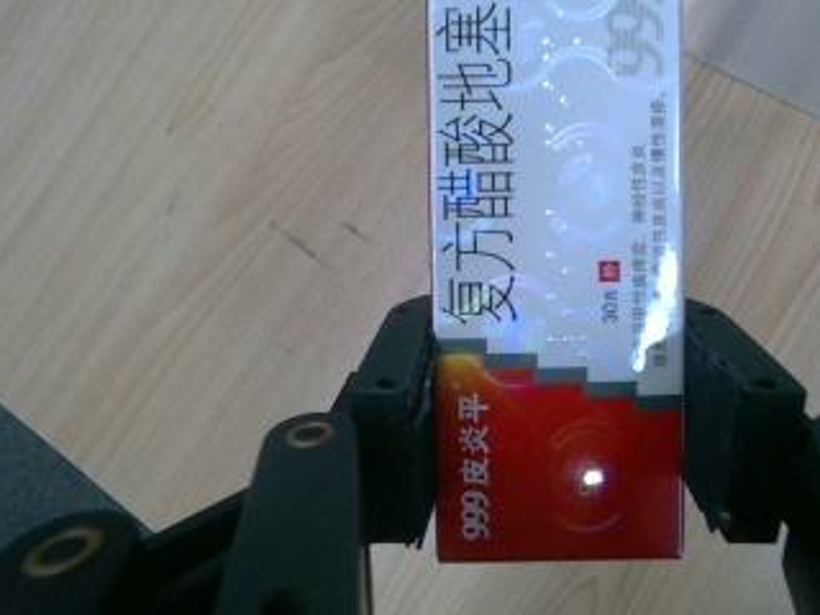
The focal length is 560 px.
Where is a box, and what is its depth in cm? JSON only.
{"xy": [557, 211], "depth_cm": 9.0}
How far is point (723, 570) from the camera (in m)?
0.21
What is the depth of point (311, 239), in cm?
26.0
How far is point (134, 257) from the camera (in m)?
0.27
